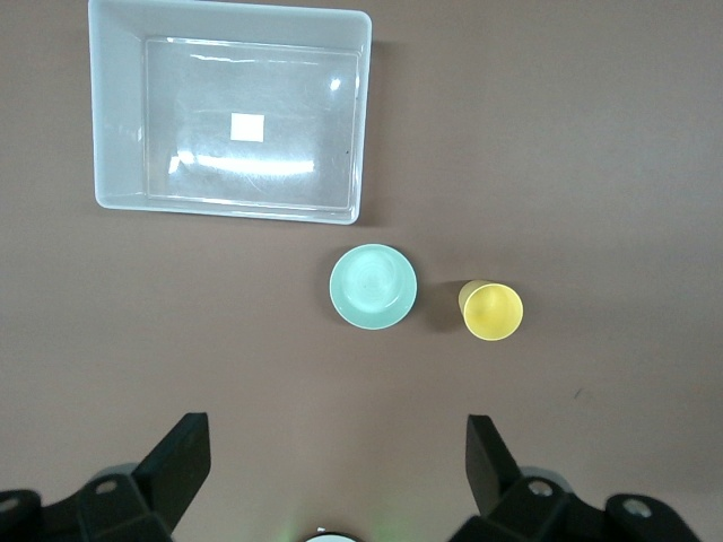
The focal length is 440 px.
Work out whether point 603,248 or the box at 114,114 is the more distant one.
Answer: Point 603,248
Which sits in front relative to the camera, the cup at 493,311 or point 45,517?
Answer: Point 45,517
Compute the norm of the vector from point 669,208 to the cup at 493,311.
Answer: 0.301 m
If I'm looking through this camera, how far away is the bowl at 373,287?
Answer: 0.640 m
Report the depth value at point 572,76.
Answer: 0.593 m
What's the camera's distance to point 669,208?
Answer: 0.624 m
